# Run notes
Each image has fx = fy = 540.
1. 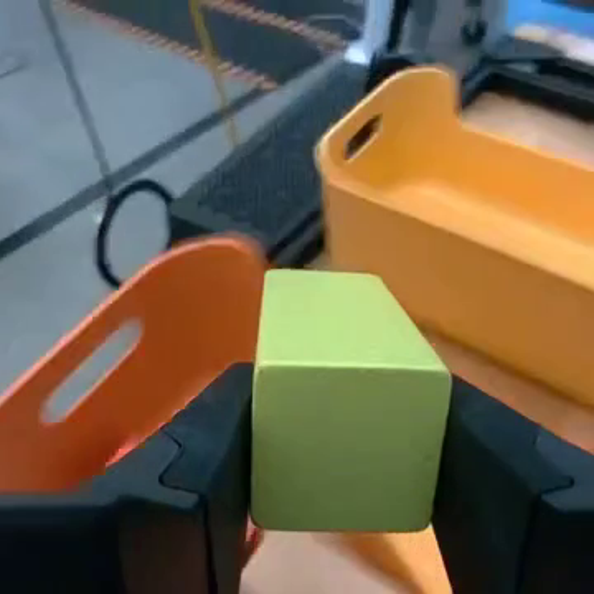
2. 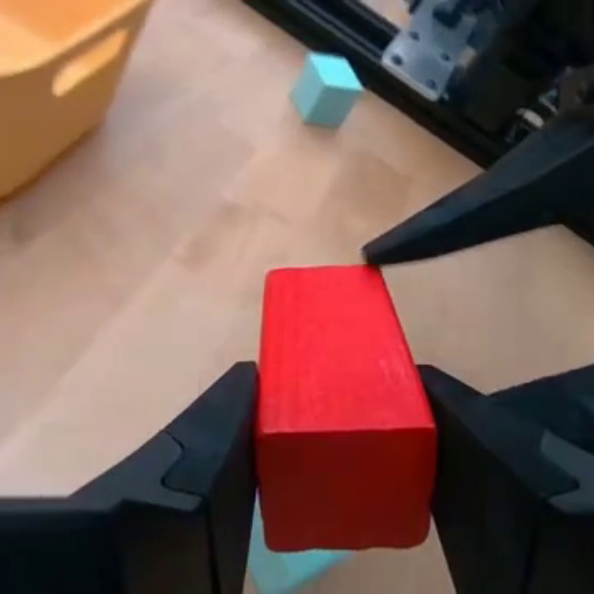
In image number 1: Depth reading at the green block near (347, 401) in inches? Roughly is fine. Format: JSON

{"value_in": 3}

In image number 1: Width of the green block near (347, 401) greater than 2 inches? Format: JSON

{"value": false}

